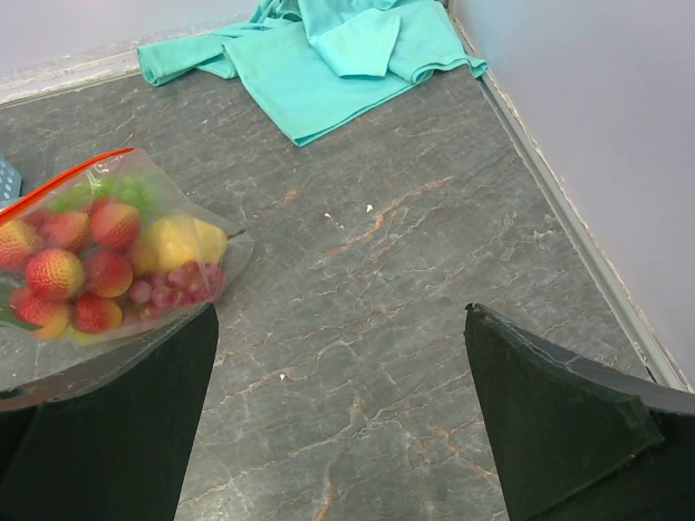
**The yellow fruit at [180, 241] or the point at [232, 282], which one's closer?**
yellow fruit at [180, 241]

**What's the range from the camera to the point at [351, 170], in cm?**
52.1

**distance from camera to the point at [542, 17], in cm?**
45.8

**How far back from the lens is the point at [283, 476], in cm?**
35.5

